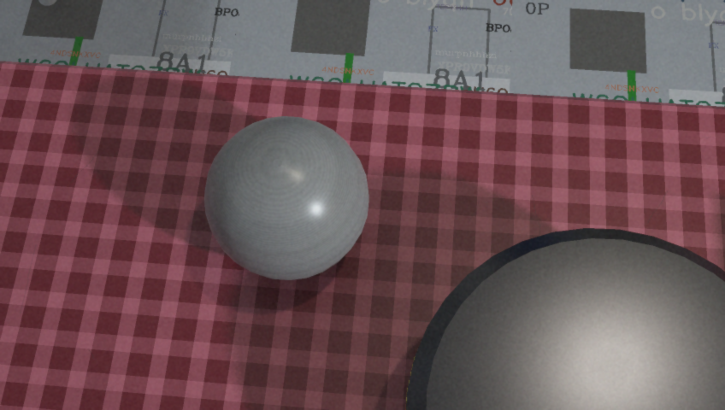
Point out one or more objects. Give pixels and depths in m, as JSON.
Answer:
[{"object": "ball", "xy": [286, 197], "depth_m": 0.198}]

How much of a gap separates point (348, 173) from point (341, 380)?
0.172 feet

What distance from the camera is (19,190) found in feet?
0.796

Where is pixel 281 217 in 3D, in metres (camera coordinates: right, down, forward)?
(-0.018, 0.003, 0.198)

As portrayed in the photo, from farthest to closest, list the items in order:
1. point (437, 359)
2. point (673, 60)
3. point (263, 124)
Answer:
point (673, 60)
point (263, 124)
point (437, 359)

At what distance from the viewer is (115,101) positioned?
252 mm

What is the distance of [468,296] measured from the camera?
191 millimetres

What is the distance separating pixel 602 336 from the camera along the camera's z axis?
0.186 metres

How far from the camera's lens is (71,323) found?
0.747 feet

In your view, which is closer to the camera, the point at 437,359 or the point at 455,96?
the point at 437,359

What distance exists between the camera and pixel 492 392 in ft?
0.599

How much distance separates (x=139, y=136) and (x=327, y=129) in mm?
65

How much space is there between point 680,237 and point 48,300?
0.164 metres

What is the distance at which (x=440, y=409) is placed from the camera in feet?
0.596

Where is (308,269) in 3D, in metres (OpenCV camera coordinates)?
(-0.013, 0.015, 0.208)

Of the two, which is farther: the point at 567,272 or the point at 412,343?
the point at 412,343

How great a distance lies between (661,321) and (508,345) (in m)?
0.033

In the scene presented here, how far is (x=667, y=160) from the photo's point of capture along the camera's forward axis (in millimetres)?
240
